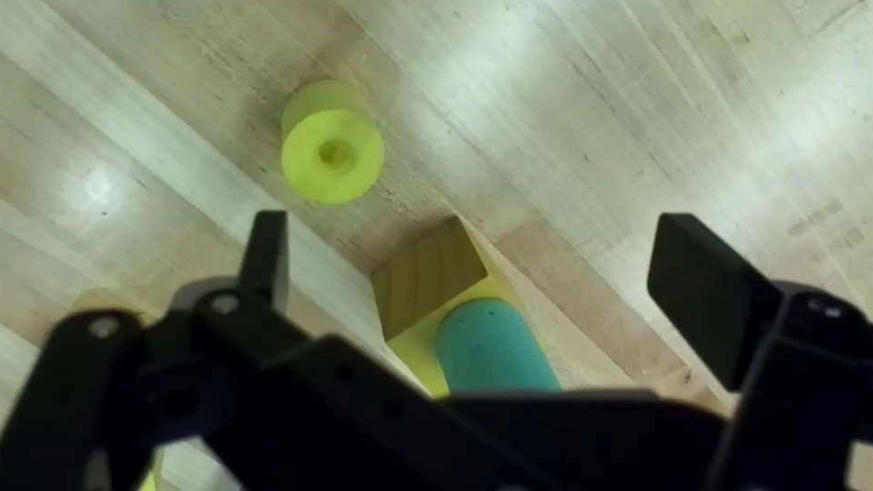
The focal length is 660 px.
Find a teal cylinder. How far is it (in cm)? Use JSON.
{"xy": [492, 358], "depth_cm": 23.2}
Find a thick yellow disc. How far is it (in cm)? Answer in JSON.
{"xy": [331, 136], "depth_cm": 23.7}
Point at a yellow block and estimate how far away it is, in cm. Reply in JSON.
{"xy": [440, 276], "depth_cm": 27.2}
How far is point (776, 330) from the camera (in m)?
0.104
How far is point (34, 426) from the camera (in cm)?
8.5
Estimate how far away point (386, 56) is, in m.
0.267
